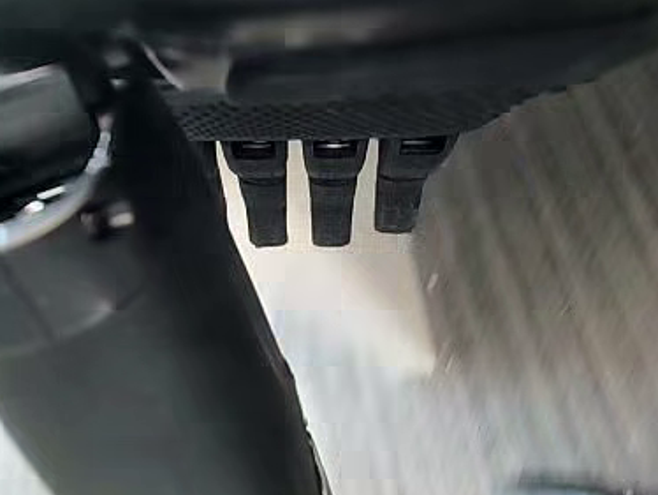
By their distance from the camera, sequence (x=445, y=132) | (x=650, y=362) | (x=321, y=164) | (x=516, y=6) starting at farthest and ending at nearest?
(x=650, y=362)
(x=321, y=164)
(x=445, y=132)
(x=516, y=6)

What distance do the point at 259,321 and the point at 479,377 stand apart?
0.610 meters

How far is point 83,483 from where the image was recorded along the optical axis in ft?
0.173

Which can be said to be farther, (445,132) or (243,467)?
(445,132)

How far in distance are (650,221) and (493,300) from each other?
0.185m

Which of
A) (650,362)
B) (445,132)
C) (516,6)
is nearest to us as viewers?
(516,6)

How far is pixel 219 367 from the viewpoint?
0.052 meters

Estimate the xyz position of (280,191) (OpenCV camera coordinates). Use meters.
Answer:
(-0.013, -0.015, 0.140)

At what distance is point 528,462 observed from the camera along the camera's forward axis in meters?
0.574

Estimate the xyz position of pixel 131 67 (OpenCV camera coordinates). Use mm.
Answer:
(-20, -18, 53)

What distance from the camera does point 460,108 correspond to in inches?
3.19

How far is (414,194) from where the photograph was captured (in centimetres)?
15.5

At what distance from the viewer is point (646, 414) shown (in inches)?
21.73

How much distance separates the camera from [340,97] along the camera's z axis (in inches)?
2.51

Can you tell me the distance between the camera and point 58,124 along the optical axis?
0.048 meters

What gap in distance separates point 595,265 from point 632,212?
0.072 meters

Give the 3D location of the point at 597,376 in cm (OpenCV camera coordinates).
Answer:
(28.5, 13.8, 58.1)

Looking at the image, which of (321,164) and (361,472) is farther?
(361,472)

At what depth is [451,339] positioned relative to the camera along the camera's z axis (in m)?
0.651

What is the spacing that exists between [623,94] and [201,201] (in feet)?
2.448

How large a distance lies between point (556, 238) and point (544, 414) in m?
0.205

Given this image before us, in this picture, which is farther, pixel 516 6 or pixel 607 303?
pixel 607 303

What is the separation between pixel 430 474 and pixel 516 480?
92mm
